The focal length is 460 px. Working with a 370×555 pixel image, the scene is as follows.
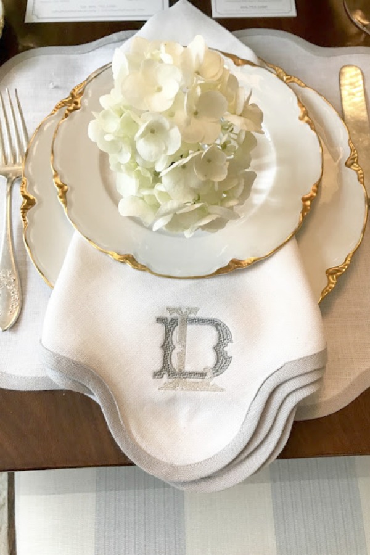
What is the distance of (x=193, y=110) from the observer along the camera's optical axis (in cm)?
32

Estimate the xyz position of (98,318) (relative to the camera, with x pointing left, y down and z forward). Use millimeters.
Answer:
(76, 36, 405)

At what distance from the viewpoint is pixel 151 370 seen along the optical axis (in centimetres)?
40

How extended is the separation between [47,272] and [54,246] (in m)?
0.03

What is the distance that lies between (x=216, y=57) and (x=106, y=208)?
0.56 feet

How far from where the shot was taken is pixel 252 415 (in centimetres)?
38

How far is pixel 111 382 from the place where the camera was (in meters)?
0.40

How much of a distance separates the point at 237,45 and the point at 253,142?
217 mm

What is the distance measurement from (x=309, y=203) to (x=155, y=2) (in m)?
0.38

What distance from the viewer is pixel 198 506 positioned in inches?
21.2

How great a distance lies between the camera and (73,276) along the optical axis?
0.41 m

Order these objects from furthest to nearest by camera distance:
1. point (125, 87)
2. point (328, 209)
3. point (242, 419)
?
point (328, 209) > point (242, 419) > point (125, 87)

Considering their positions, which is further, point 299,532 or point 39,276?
point 299,532

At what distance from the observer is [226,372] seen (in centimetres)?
40

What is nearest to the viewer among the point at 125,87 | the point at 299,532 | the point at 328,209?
the point at 125,87

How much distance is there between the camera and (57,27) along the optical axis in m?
0.59

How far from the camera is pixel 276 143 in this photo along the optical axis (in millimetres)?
466

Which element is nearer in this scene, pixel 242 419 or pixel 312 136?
pixel 242 419

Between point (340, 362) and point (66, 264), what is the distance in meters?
0.27

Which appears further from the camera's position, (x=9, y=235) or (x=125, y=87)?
(x=9, y=235)

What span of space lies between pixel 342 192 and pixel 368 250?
68 millimetres

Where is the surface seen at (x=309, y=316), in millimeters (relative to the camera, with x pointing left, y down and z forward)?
(-107, 33, 389)

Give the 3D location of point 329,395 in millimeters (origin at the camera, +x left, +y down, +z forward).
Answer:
(-135, 110, 425)
